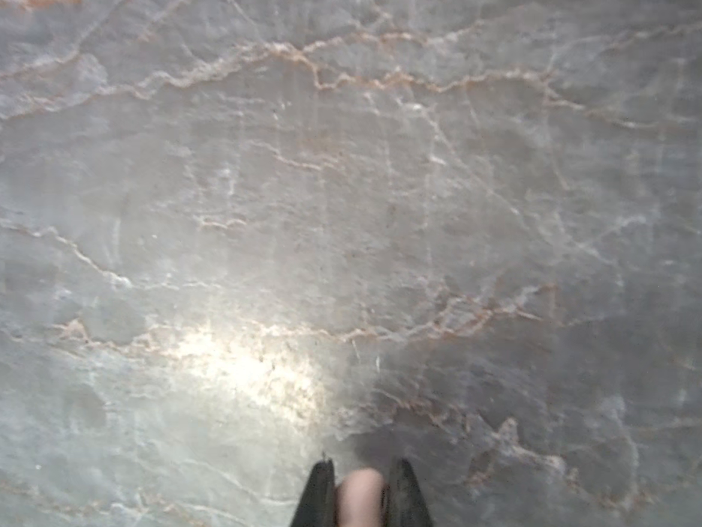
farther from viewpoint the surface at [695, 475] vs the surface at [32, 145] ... The surface at [32, 145].
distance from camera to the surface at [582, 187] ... 93 millimetres.
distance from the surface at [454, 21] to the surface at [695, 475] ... 116 millimetres.
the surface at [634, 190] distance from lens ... 91 millimetres.
